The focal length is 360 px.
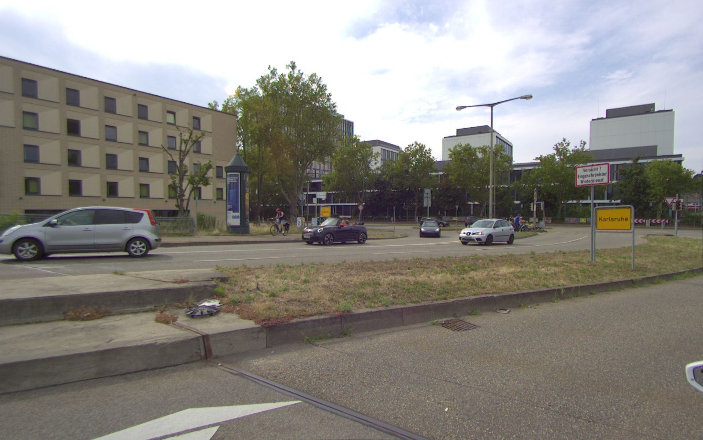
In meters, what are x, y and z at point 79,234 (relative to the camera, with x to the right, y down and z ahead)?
(-7.95, 0.33, 10.43)

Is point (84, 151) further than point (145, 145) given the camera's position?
No

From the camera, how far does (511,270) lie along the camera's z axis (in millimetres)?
8102

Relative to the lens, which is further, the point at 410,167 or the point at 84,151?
the point at 410,167

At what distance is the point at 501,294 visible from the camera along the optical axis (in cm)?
636

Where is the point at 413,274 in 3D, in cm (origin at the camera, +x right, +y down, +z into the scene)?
(118, 98, 712)

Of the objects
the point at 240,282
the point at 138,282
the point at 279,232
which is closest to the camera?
the point at 138,282

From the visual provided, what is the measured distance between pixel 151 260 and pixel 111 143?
3490 cm

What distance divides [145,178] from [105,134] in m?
7.66

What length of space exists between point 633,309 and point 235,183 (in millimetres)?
22333

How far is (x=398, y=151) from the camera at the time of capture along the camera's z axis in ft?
217

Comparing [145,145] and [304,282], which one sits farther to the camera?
[145,145]

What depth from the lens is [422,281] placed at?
21.6 ft

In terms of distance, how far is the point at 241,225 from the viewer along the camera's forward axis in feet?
79.9

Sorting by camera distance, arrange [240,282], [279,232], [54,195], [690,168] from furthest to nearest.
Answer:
[690,168], [54,195], [279,232], [240,282]

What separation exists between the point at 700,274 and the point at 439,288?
9.39 metres

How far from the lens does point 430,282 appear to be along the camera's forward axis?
6496mm

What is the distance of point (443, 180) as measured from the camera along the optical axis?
213 feet

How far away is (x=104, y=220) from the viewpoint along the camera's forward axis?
10908 mm

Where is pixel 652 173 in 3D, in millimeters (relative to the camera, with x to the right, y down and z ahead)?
(40937, -6431, 49521)

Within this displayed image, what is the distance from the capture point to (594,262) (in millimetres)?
10402

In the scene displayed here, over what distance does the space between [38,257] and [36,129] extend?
3113cm

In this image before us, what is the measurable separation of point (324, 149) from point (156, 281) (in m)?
51.5
